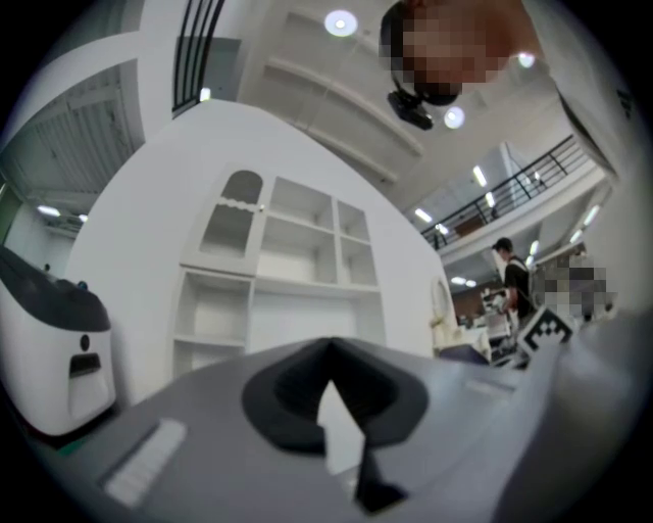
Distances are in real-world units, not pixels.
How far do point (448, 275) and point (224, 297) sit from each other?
6.41m

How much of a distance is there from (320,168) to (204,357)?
5.791 feet

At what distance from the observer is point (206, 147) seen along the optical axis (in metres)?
0.86

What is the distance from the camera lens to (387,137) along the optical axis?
4.03 meters

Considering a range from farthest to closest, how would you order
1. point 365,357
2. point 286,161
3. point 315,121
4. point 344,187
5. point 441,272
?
point 315,121, point 441,272, point 344,187, point 286,161, point 365,357

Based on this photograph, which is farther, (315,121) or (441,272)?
(315,121)

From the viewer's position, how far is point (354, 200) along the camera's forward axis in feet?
4.93

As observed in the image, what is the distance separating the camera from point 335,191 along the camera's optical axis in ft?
4.58

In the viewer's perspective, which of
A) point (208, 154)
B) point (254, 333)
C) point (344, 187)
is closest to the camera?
point (254, 333)

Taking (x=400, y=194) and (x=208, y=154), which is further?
(x=400, y=194)

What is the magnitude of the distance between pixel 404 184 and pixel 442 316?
5.66 m

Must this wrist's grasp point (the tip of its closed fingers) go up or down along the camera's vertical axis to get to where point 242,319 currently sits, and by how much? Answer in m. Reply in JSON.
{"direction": "down", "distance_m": 0.229}

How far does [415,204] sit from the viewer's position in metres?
5.06

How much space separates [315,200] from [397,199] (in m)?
5.93

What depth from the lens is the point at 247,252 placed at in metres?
0.57

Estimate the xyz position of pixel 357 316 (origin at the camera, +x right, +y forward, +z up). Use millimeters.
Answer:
(207, 991, -365)

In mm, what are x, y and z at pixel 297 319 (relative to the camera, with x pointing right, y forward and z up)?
(-164, 818, -319)

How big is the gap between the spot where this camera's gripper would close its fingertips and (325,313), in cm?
84.7

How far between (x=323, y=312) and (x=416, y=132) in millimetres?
6346

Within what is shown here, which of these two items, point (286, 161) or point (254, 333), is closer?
point (254, 333)

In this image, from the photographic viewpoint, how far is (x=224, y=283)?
1.874ft

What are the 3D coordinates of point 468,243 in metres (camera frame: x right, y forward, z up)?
(3.981, 3.387, 0.517)

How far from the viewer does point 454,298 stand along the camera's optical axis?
591.5cm

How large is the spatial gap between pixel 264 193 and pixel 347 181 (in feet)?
3.93

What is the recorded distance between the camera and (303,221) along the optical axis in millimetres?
1082

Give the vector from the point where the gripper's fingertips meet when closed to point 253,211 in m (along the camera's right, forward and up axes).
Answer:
(-0.341, 0.531, 0.281)

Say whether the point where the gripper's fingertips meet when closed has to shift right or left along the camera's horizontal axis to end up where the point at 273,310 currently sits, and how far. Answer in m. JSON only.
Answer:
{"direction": "left", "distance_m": 0.291}
